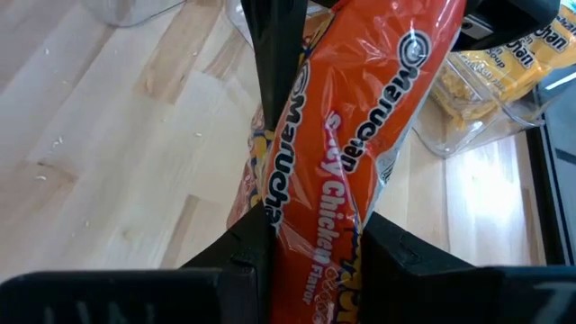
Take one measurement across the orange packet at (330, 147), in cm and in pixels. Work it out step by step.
Physical span ≈ 3.2 cm
Opposite edges: (276, 129), (391, 169)
Span in pixels = √((391 − 276)² + (169 − 129)²) = 122 px
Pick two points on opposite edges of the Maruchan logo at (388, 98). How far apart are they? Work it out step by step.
Physical span ≈ 3.8 cm
Opposite edges: (350, 172), (423, 31)
Span in pixels = √((423 − 350)² + (172 − 31)²) = 159 px
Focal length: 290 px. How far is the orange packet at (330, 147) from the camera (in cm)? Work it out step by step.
Distance from the camera = focal length × physical span / span in pixels = 290 × 3.2 / 122 = 7.6 cm
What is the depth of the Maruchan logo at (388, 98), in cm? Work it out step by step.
Distance from the camera = focal length × physical span / span in pixels = 290 × 3.8 / 159 = 6.9 cm
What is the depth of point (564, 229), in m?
0.34
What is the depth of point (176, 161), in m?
0.27
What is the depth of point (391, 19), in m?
0.07
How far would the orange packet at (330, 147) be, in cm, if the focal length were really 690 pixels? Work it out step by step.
Distance from the camera = focal length × physical span / span in pixels = 690 × 3.2 / 122 = 18.1 cm
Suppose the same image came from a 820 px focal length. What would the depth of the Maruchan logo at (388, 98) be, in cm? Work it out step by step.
Distance from the camera = focal length × physical span / span in pixels = 820 × 3.8 / 159 = 19.6 cm
